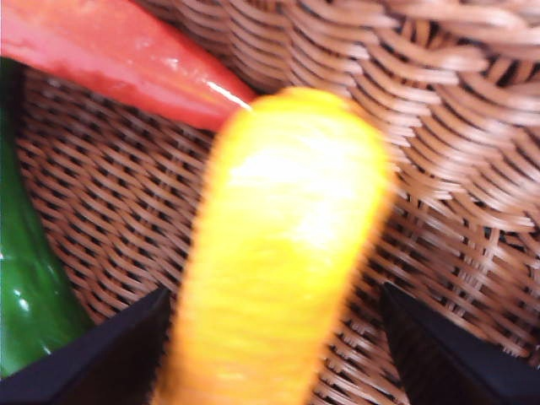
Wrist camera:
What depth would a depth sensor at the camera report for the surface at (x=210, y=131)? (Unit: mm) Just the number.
145
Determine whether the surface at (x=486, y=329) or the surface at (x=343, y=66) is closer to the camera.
surface at (x=343, y=66)
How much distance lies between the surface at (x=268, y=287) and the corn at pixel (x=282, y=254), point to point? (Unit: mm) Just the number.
9
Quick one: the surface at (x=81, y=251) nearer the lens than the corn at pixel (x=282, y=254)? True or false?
false
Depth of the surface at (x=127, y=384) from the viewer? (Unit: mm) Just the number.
96
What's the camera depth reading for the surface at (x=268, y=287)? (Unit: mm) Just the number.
91
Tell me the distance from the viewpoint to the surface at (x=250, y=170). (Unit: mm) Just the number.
94
